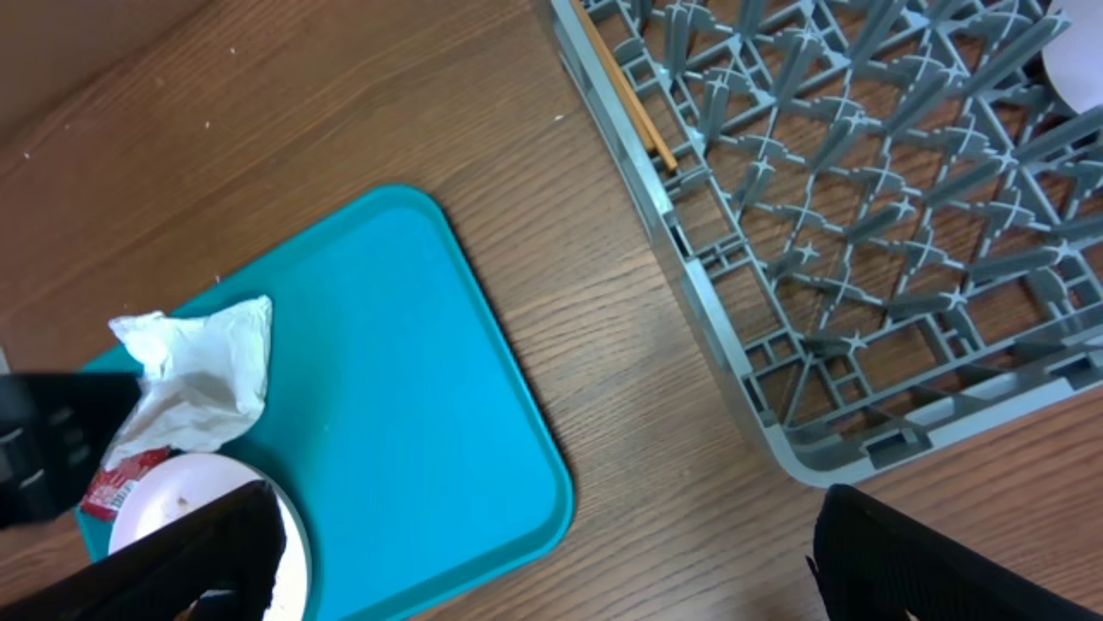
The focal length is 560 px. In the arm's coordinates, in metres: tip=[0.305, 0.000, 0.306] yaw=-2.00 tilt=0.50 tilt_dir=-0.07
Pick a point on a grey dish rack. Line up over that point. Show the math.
Grey dish rack: pixel (886, 283)
Going straight down, the gripper lands at: (630, 374)
Error right in the image ~ 0.167 m
Error up in the image ~ 0.063 m
Image right, in the arm's axes = (cos(yaw), sin(yaw)) = (cos(-2.00), sin(-2.00)) = (-0.416, -0.909)
Image up, in the arm's axes = (-sin(yaw), cos(yaw)) = (0.909, -0.416)
Move = error right * image right + error up * image up = 0.167 * (-0.416, -0.909) + 0.063 * (0.909, -0.416) = (-0.012, -0.178) m
Goal = tip + move = (0.305, 0.000) + (-0.012, -0.178) = (0.293, -0.178) m
Distance to move = sqrt((-0.012)**2 + (-0.178)**2) = 0.178 m
Lined up before the move (within 0.02 m)? 0.178 >= 0.02, so no
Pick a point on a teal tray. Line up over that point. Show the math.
Teal tray: pixel (400, 440)
Going straight down, the gripper lands at: (630, 374)
Error right in the image ~ -0.178 m
Error up in the image ~ -0.056 m
Image right, in the arm's axes = (cos(yaw), sin(yaw)) = (cos(-2.00), sin(-2.00)) = (-0.416, -0.909)
Image up, in the arm's axes = (-sin(yaw), cos(yaw)) = (0.909, -0.416)
Move = error right * image right + error up * image up = -0.178 * (-0.416, -0.909) + (-0.056) * (0.909, -0.416) = (0.023, 0.185) m
Goal = tip + move = (0.305, 0.000) + (0.023, 0.185) = (0.328, 0.185) m
Distance to move = sqrt(0.023**2 + 0.185**2) = 0.186 m
Lined up before the move (within 0.02 m)? 0.186 >= 0.02, so no
